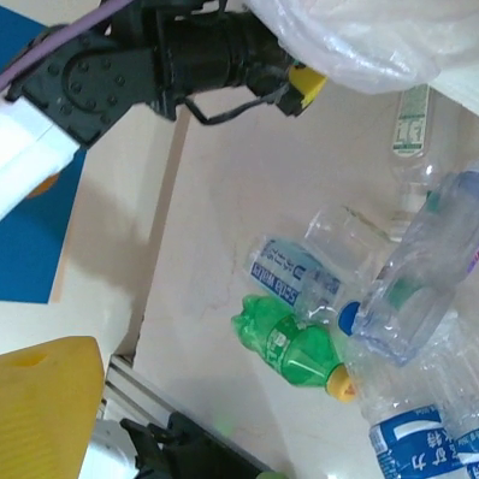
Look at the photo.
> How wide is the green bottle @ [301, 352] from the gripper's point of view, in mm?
55 millimetres
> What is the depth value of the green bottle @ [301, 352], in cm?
45 centimetres
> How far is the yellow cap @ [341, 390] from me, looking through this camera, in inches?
17 inches
